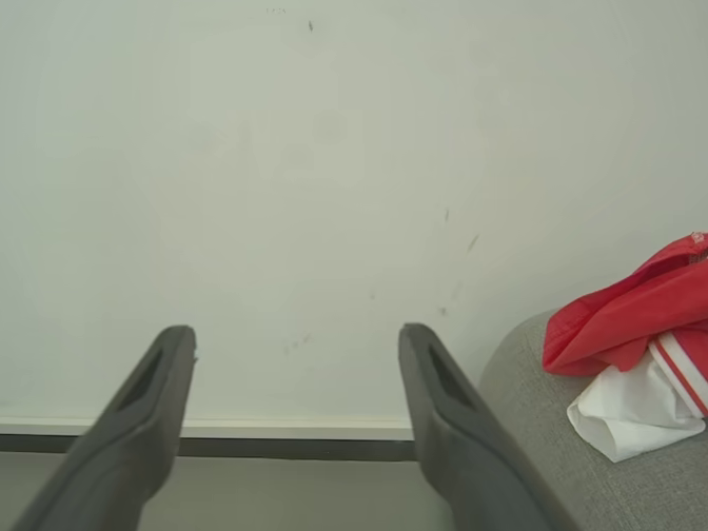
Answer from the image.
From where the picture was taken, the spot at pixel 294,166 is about 600 mm away.
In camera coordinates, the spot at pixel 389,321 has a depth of 663 mm.
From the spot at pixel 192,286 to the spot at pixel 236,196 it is 136 mm.
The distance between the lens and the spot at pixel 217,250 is 639 mm.
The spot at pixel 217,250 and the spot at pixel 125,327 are 182 mm apart.
